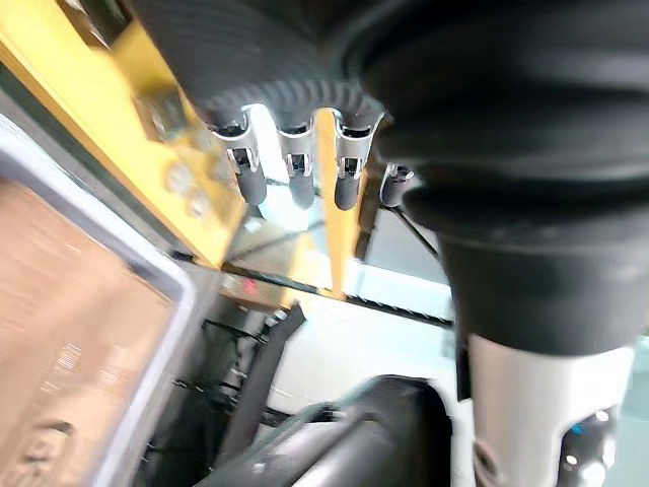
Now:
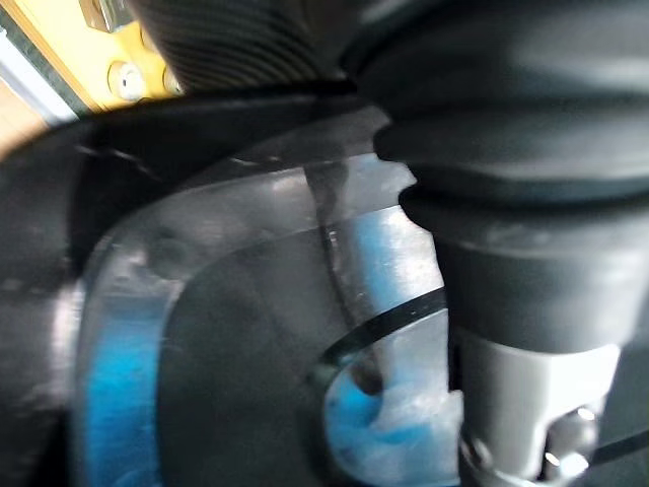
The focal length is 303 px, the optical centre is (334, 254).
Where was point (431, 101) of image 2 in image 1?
on the gripper
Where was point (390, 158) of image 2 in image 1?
on the gripper
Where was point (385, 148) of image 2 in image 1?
on the gripper
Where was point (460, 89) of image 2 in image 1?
on the gripper
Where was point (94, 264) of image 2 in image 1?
out of view
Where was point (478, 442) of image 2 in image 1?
on the gripper
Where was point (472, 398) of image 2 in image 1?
on the gripper
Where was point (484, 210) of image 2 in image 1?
on the gripper
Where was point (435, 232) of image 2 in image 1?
on the gripper
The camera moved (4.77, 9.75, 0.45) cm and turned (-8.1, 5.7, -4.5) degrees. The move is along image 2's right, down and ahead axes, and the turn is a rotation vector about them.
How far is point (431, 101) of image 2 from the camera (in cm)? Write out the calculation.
In image 1: it moves with the camera, so can't triangulate
Depth: about 6.9 cm
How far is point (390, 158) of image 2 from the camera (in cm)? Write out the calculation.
In image 1: it moves with the camera, so can't triangulate
Depth: about 8.5 cm
